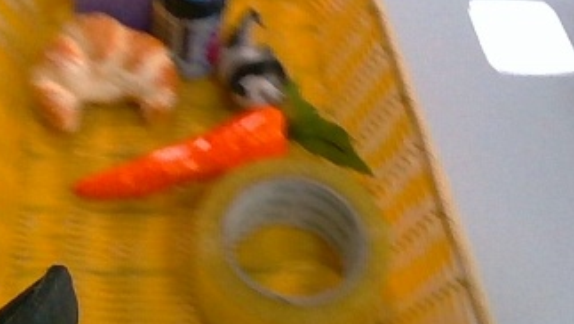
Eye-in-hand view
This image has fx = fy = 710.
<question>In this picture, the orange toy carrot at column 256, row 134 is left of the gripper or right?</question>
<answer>left</answer>
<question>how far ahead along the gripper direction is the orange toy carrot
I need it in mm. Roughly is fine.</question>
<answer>320</answer>
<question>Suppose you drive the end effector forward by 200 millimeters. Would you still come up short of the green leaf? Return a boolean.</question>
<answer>True</answer>
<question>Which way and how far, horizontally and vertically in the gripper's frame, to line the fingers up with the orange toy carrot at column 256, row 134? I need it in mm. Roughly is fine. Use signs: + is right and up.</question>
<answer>-29, -149</answer>
